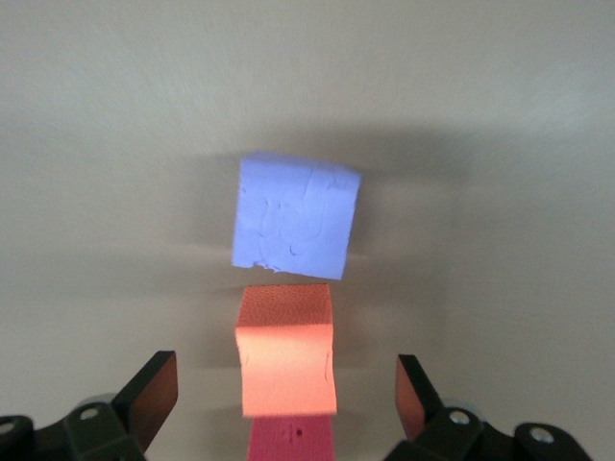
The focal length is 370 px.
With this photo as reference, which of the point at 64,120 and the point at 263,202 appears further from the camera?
the point at 64,120

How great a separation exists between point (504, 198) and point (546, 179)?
31 millimetres

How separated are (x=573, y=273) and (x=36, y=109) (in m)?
0.388

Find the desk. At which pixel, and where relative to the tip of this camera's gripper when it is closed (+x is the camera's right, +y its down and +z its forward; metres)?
(500,125), offset (0.136, -0.135, 0.081)

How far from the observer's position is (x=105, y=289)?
0.877 feet

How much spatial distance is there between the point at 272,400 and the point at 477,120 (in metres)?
0.223

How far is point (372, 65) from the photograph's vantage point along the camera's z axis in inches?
9.15

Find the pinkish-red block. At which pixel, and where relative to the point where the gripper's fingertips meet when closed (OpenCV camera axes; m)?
(288, 440), offset (-0.005, 0.085, 0.101)

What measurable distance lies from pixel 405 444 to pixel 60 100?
26.6cm

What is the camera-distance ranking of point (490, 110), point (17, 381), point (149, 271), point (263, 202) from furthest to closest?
point (17, 381)
point (149, 271)
point (490, 110)
point (263, 202)

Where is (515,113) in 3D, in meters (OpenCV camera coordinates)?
(0.135, -0.080, 0.243)

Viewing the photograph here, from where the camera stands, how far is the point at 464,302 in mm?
280

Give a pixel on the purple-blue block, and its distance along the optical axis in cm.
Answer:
(296, 216), 19.6 cm

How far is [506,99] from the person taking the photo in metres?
0.241

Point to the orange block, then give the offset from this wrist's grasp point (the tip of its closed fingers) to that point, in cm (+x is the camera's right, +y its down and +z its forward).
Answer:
[286,360], offset (-0.4, 1.3, 5.7)

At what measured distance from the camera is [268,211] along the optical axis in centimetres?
19.5

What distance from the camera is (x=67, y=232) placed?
25.5 cm

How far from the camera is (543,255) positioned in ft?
0.894

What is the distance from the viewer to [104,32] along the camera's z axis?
0.728 ft

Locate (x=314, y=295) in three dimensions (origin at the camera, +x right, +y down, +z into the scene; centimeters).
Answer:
(0.3, 4.1, 25.4)

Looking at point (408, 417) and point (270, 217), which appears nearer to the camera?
point (408, 417)
